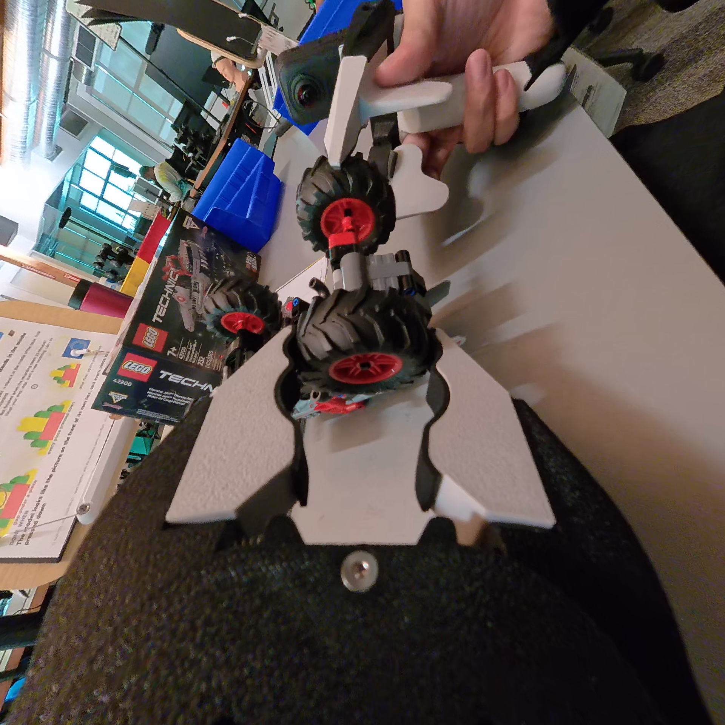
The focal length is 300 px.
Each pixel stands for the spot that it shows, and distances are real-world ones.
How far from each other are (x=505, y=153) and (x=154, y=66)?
429.4 centimetres

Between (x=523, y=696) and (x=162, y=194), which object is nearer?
(x=523, y=696)

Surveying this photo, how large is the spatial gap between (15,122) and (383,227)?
7.870 metres

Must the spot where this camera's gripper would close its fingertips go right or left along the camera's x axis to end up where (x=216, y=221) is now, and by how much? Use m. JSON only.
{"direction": "left", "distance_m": 0.245}

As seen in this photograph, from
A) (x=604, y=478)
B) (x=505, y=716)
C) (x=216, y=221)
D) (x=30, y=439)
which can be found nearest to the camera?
(x=505, y=716)

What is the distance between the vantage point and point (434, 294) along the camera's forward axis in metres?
0.177

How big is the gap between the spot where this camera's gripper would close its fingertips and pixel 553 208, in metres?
0.141

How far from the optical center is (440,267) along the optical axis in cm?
23.2

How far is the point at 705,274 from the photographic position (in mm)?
124

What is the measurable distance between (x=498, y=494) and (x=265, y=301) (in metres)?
0.183

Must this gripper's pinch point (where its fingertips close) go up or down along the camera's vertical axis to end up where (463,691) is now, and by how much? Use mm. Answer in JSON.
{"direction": "down", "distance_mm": 56}

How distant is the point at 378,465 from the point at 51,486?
41.1 cm

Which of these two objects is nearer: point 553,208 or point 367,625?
point 367,625

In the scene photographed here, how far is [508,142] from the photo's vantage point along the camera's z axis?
227 mm

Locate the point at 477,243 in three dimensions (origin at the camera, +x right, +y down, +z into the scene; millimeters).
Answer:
(81, -84, 214)

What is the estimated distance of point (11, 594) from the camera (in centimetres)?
143.6

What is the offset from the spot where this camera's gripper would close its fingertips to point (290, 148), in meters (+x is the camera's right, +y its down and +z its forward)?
(-0.163, -0.471, 0.538)

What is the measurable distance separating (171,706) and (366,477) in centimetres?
18.0

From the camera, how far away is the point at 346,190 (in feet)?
0.483

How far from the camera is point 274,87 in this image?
40.53 inches

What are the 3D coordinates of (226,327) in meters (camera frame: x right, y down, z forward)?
(-0.089, -0.022, 0.198)

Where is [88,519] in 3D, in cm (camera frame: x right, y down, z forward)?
(-31.8, 18.3, 35.3)

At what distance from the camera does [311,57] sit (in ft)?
0.731

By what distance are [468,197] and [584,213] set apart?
9.1 centimetres

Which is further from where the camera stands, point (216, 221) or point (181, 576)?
point (216, 221)

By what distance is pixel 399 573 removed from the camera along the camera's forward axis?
0.164ft

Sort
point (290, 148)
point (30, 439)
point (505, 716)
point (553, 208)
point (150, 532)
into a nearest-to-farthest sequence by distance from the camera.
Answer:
point (505, 716)
point (150, 532)
point (553, 208)
point (30, 439)
point (290, 148)
